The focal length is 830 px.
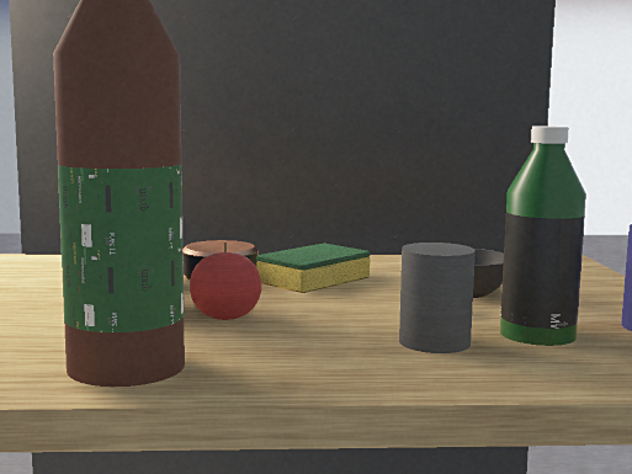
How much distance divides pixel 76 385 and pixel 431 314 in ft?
0.92

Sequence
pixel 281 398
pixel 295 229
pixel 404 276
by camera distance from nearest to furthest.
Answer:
pixel 281 398, pixel 404 276, pixel 295 229

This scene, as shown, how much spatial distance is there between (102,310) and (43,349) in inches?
4.88

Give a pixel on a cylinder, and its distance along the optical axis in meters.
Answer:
(436, 297), 0.664 meters

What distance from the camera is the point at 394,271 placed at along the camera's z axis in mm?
981

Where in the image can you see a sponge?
(313, 267)

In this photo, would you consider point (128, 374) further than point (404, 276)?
No

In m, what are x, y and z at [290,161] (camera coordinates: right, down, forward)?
(-0.039, -0.114, 1.256)

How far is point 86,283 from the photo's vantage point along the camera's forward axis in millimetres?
576

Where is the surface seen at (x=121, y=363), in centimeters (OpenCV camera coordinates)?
(-13.8, 9.0, 58.3)

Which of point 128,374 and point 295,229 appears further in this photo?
point 295,229

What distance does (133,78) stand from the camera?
1.816ft

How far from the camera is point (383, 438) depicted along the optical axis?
55.9 cm

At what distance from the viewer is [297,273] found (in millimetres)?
867

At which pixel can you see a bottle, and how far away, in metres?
[543,245], 0.684 metres

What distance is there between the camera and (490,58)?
1.25 metres

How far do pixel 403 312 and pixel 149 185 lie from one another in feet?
0.79

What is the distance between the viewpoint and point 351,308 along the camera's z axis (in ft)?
2.66

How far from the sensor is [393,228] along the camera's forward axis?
4.212ft

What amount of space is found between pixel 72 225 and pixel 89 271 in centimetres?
3.4
